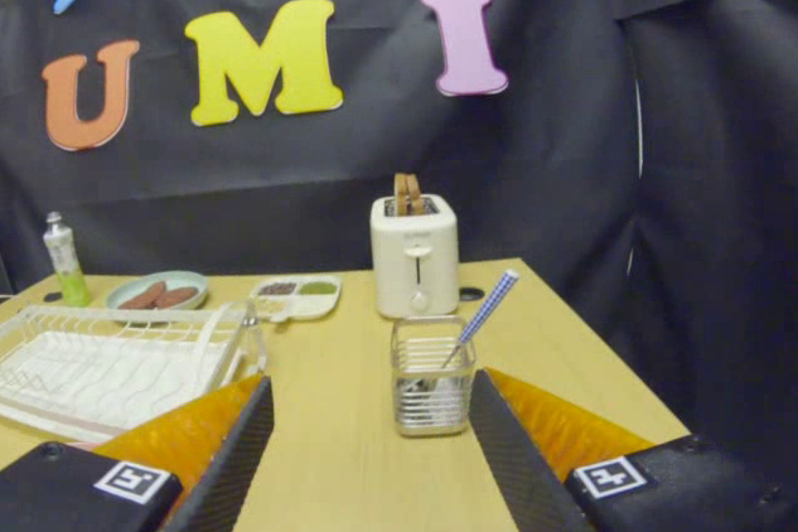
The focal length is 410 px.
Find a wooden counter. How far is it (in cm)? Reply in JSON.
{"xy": [334, 501], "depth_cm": 23.6}
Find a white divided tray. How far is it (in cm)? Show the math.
Pixel: (295, 295)
Opposite edges: (256, 300), (339, 296)
Size in pixels = √((339 - 256)² + (300 - 296)²) = 83 px
True size ≈ 14.4 cm
Depth = focal length · true size / size in pixels = 410 · 14.4 / 83 = 71.1 cm
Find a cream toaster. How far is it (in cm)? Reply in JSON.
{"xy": [415, 254], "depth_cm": 54.9}
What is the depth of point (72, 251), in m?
0.62
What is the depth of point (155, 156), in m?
0.83
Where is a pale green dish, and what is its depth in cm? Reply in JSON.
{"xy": [158, 291], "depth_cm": 69.6}
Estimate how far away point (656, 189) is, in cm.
77.9
